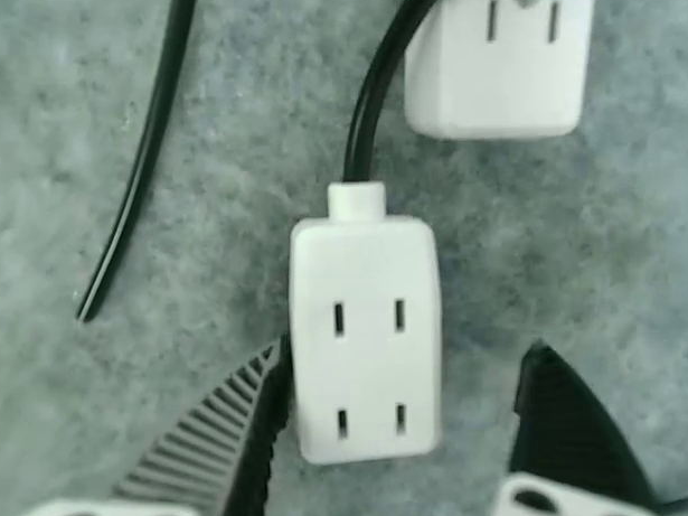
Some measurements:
**Question:** Based on this photo, what's the distance between the double outlet located at <365, 271> and the spot at pixel <527, 58> in centimetres? Answer in a sentence.
**Answer:** I'd say 4.7 centimeters.

**Question:** What's the distance to the double outlet located at <365, 271> from the camera position in centimetres? Tell me briefly.
**Answer:** Somewhere near 9.6 centimeters.

**Question:** Roughly how far is the spot at pixel <236, 368> from the spot at pixel <71, 378> in the actual scene in centimetres? Tell me briefly.
**Answer:** Roughly 3.5 centimeters.

**Question:** what depth is the spot at pixel <236, 368> at
Report lengths in centimetres. Tell me briefly.
**Answer:** About 11.6 centimeters from the camera.

**Question:** Between the spot at pixel <527, 58> and the spot at pixel <78, 371>, which is at greater depth? Answer in a sentence.
**Answer:** It would be the spot at pixel <78, 371>.

**Question:** Camera distance of the spot at pixel <71, 378> in centimetres? Tell me briefly.
**Answer:** Looks like 11.0 centimeters.

**Question:** Between the spot at pixel <578, 61> and the spot at pixel <82, 374>, how far is it in centimetres? Answer in a sentence.
**Answer:** It's about 11.9 centimeters.

